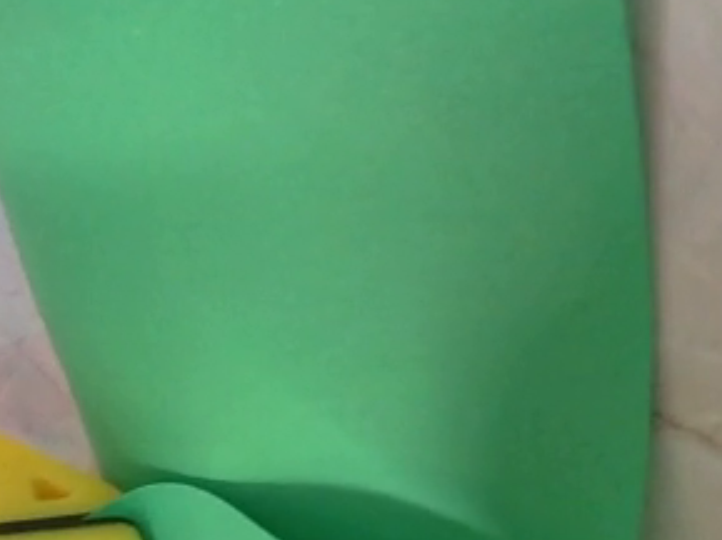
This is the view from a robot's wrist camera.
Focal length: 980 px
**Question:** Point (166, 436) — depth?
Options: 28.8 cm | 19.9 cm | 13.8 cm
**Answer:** 13.8 cm

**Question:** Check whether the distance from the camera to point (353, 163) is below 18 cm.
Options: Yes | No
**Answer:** Yes

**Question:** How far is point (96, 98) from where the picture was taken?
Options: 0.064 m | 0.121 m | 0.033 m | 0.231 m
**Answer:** 0.121 m

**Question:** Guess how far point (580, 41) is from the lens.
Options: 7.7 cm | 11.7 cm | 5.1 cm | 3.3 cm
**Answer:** 7.7 cm

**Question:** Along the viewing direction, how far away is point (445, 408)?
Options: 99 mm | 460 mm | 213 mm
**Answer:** 99 mm

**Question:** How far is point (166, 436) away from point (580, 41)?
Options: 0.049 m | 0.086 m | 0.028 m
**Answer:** 0.086 m

